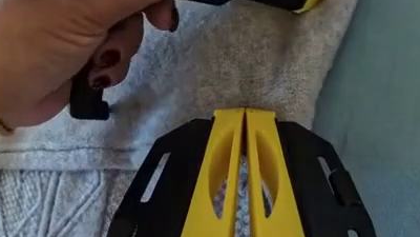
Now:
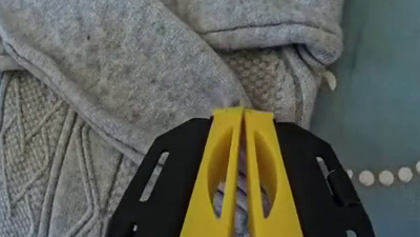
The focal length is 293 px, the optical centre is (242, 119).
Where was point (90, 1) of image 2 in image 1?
hidden
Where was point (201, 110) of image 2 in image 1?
hidden
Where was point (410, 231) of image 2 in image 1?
out of view
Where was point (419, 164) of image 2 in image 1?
out of view
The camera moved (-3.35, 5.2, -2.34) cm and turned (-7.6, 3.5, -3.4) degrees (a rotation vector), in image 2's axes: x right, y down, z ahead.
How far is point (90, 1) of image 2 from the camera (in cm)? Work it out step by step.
In image 1: hidden, so can't triangulate
Depth by eye ≈ 23.3 cm
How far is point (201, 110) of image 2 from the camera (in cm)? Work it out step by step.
In image 1: hidden, so can't triangulate
Depth by eye ≈ 19.1 cm
